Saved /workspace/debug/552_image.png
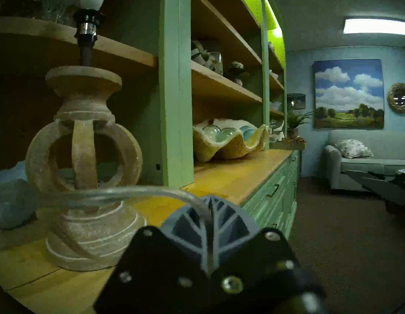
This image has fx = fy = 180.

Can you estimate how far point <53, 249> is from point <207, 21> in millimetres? 813 mm
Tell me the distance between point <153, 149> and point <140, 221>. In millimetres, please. 243 mm
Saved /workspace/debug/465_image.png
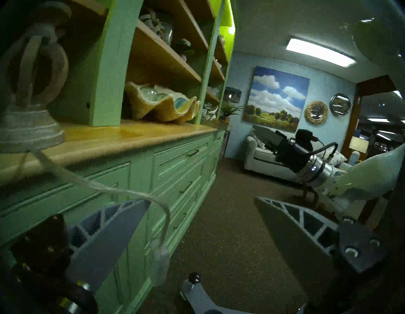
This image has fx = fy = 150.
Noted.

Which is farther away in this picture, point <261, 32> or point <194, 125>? Point <261, 32>
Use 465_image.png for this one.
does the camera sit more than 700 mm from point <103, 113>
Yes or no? No
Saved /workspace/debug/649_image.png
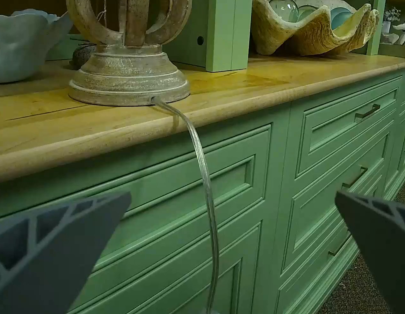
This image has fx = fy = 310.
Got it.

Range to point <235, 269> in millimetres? 535 mm
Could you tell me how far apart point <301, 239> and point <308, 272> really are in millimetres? 180 mm
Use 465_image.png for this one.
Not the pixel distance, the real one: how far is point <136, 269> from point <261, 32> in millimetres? 3246 mm
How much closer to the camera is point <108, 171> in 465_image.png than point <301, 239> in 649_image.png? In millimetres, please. 432 mm
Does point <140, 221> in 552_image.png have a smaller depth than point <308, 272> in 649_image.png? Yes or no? Yes
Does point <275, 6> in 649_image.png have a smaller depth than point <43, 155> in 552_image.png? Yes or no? No
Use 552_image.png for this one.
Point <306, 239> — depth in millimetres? 1334 mm
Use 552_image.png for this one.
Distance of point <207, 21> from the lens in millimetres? 632 mm
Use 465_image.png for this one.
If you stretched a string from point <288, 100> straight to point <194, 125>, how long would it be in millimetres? 2910 mm
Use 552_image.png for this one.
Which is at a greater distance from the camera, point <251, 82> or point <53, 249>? Point <251, 82>
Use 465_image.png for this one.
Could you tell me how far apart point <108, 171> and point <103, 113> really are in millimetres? 197 mm
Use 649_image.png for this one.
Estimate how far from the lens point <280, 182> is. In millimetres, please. 553 mm
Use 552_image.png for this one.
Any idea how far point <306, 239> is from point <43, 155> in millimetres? 1691 mm
